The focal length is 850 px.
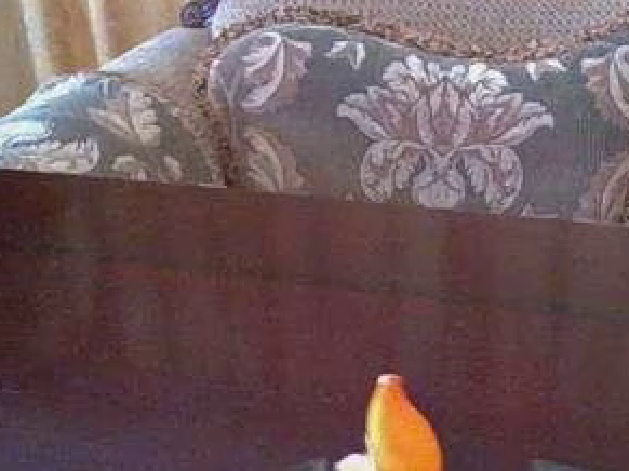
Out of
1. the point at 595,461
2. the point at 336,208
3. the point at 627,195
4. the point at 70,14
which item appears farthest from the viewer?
the point at 70,14

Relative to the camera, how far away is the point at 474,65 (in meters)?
1.301

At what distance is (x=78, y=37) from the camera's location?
2347 millimetres

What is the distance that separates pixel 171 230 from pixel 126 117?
919mm

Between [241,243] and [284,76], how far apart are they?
0.989m

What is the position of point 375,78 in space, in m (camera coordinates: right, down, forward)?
(0.094, -0.237, 1.301)

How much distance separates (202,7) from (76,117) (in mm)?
492

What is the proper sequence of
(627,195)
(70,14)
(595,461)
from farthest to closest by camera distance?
1. (70,14)
2. (627,195)
3. (595,461)

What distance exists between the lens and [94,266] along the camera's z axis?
0.346 meters

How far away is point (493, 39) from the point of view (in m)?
1.391

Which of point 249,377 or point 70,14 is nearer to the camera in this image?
point 249,377

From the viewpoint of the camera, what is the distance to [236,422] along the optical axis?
0.250 metres

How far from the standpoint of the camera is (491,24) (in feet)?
4.628

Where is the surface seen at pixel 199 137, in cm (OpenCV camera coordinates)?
(-17.3, -14.9, 133.5)

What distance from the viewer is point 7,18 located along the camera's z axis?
7.806 ft

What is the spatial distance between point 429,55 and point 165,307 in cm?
107.6

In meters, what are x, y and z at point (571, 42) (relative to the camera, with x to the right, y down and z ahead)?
(0.395, -0.296, 1.288)

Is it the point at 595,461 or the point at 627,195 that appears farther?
the point at 627,195

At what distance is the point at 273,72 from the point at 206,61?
0.138 m

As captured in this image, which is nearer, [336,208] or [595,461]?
[595,461]

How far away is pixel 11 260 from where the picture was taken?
1.163 feet

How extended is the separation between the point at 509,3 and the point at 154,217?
1159 millimetres

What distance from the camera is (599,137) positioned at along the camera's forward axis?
1.240 m
